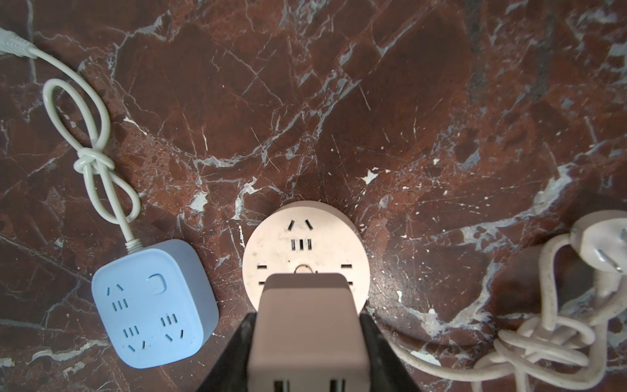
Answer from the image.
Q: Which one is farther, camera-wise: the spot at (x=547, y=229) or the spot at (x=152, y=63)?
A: The spot at (x=152, y=63), it's more distant.
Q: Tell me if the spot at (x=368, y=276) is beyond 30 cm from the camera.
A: No
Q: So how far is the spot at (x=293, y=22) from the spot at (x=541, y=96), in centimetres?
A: Best guess: 19.3 cm.
